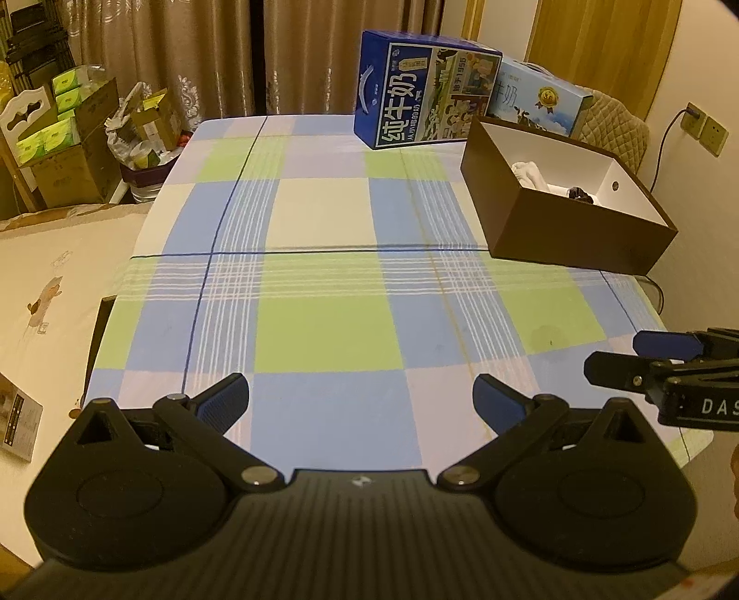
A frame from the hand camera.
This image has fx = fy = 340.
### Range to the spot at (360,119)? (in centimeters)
Roughly 63.3 cm.

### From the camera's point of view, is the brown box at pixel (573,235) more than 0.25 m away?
Yes.

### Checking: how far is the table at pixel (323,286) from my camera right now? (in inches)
Roughly 15.9 in.

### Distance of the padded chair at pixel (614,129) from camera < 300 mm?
No.

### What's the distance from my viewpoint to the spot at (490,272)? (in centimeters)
Roughly 44.4 cm.

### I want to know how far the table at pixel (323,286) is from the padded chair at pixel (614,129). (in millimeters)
Roughly 935 mm.

